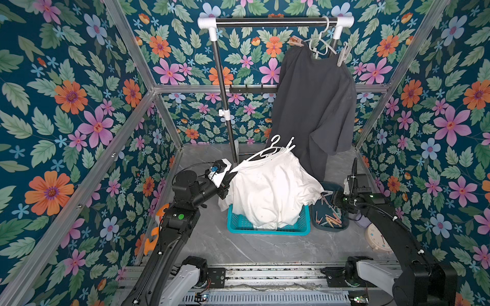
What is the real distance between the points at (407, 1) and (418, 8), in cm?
5.7
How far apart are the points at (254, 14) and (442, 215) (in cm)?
105.2
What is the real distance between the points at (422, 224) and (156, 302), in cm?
100.5
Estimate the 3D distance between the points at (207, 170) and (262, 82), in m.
0.566
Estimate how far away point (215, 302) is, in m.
0.706
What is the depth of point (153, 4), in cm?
69.7
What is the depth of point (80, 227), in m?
0.591
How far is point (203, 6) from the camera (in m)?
0.703
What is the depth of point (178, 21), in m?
0.738
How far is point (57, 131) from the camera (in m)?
0.526
